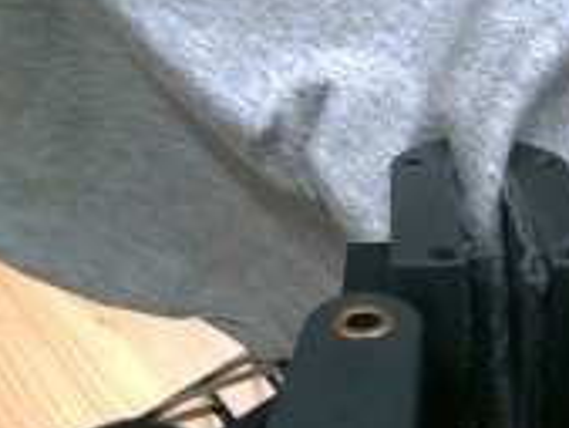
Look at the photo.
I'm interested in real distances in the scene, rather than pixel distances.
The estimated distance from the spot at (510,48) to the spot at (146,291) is 5.2 in.
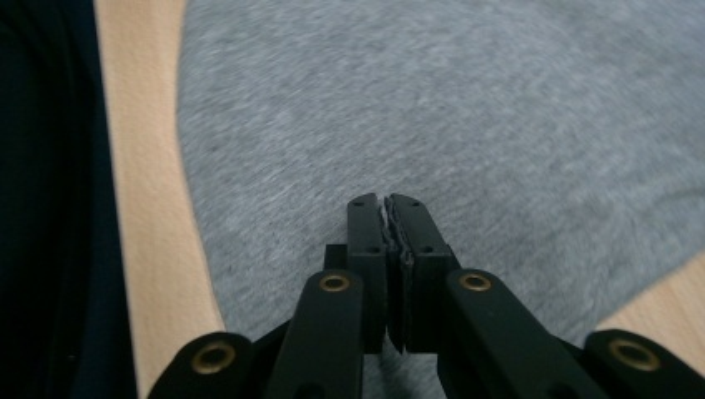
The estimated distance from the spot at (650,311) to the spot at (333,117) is 6.2 in.
